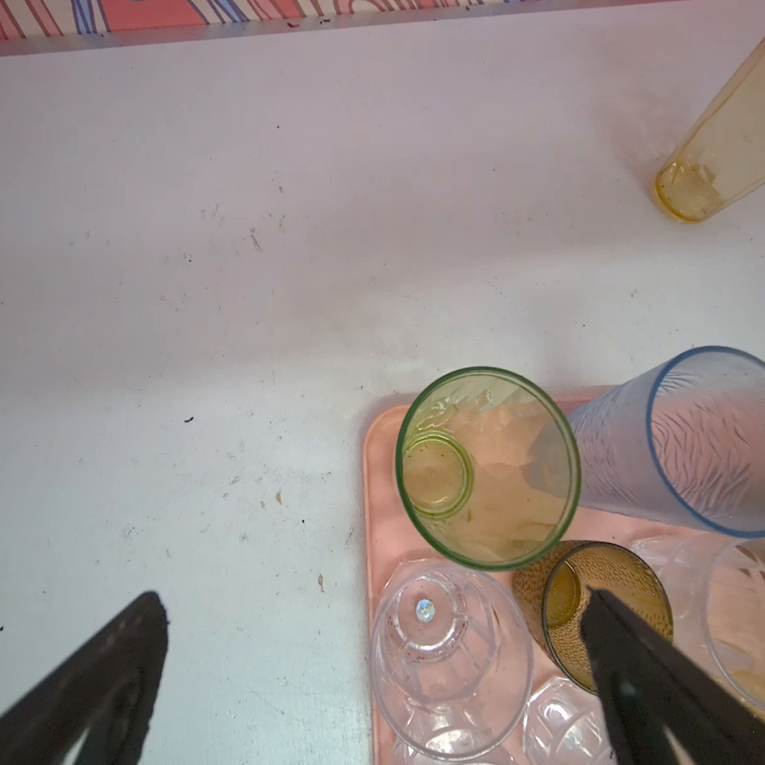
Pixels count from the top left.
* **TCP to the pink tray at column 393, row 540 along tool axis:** 17 cm.
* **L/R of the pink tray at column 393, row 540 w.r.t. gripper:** Right.
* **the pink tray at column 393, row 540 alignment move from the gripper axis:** Right by 2 cm / down by 15 cm.
